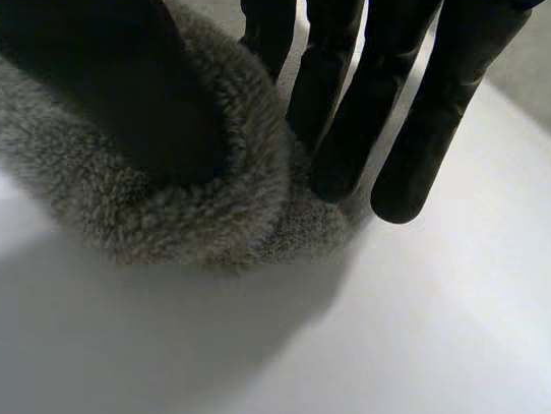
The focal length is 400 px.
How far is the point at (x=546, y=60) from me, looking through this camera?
0.573 metres.
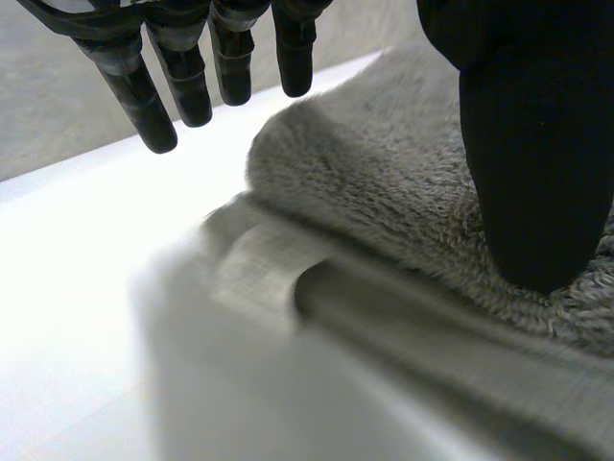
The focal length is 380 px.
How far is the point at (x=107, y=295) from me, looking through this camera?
0.322 metres.
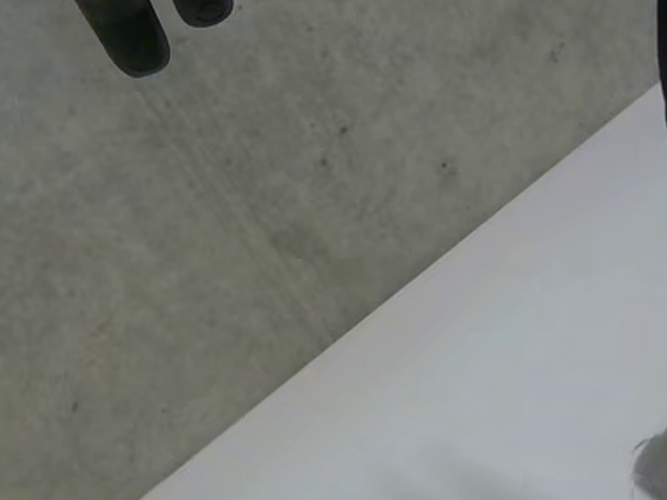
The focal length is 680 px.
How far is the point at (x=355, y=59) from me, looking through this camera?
0.696 metres.
